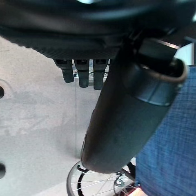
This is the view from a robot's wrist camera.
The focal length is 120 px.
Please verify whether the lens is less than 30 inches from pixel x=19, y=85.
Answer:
Yes.
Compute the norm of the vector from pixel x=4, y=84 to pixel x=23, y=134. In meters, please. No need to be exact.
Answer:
0.23 meters.
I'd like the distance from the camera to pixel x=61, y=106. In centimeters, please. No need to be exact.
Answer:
64 centimeters.
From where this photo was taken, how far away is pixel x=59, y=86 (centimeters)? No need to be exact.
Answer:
64 centimeters.
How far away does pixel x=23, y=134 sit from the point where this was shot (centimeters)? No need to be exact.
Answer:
55 centimeters.
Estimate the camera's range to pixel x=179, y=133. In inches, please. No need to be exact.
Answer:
14 inches.
